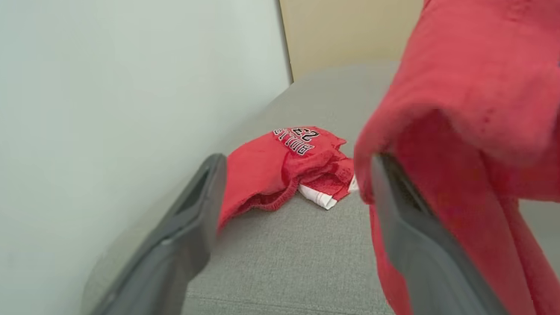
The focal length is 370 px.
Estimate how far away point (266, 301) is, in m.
0.378
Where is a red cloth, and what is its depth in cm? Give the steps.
Location: (292, 156)
Edge pixels: (270, 133), (287, 200)
Size in the image = sqrt((287 - 270)**2 + (200 - 133)**2) = 69 px
Actual size ~ 9.4 cm
Depth = focal length * actual size / size in the image = 370 * 9.4 / 69 = 50.4 cm
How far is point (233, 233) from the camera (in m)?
0.455
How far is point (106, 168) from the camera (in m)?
0.619
